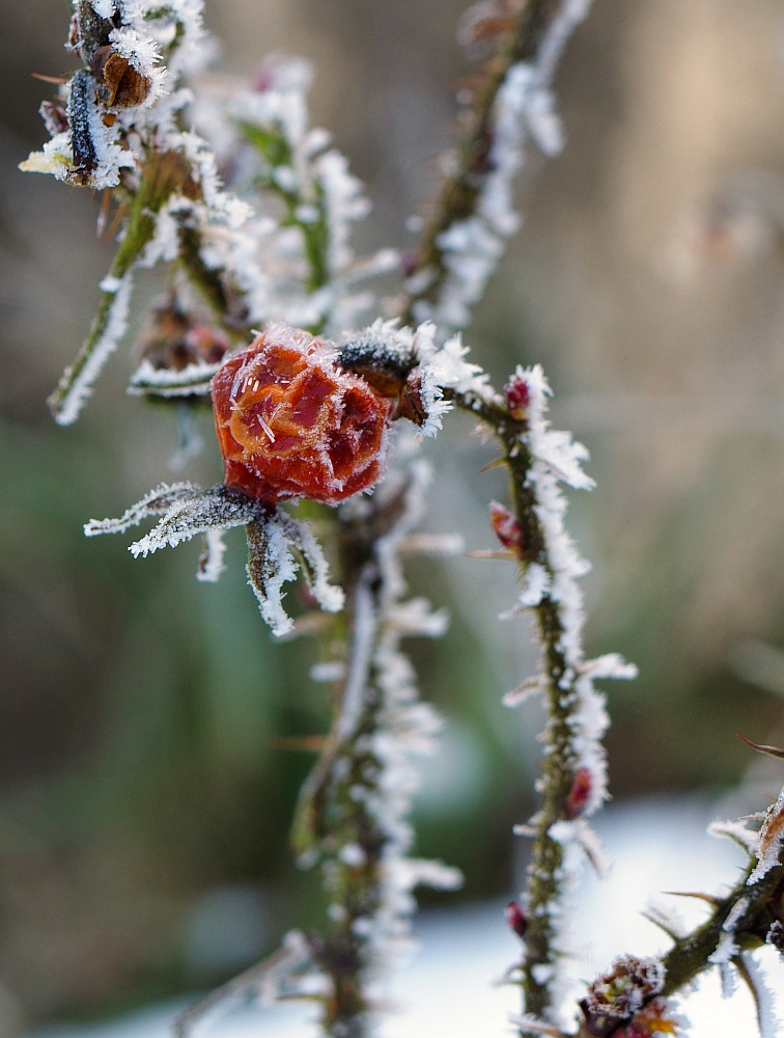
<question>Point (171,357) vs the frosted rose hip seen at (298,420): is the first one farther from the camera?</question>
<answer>Yes.</answer>
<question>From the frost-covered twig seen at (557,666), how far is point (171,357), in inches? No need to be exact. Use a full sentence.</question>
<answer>The 3D distance between the frost-covered twig seen at (557,666) and point (171,357) comes to 2 inches.</answer>
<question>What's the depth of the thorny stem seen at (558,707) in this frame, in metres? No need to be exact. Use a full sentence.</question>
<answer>From where the picture was taken, the thorny stem seen at (558,707) is about 0.09 metres away.</answer>
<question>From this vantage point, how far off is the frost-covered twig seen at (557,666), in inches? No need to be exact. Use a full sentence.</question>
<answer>From the lens, the frost-covered twig seen at (557,666) is about 4 inches away.</answer>
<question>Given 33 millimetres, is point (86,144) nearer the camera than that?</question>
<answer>No.</answer>
